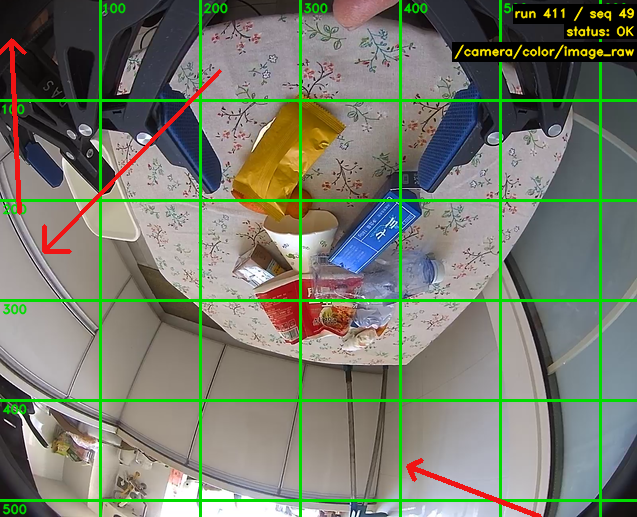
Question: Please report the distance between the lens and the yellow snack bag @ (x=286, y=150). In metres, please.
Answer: I'd say 0.218 m.

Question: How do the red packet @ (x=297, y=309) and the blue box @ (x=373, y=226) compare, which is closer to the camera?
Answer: Looks like the blue box.

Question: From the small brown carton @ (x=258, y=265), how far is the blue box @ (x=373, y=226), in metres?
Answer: Just about 0.175 m.

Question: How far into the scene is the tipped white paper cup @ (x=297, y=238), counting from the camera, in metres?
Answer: It's about 0.277 m away.

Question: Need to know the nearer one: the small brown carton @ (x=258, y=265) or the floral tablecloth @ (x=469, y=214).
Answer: The floral tablecloth is closer to the camera.

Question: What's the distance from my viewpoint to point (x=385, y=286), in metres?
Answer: 0.297 m, roughly.

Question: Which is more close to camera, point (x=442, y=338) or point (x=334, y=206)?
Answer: Point (x=334, y=206) is the nearer one.

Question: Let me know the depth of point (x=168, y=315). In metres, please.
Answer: 1.156 m from the camera.

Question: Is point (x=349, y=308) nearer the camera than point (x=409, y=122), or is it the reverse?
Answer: Point (x=409, y=122) is closer.

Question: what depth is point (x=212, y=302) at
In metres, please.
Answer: I'd say 0.497 m.

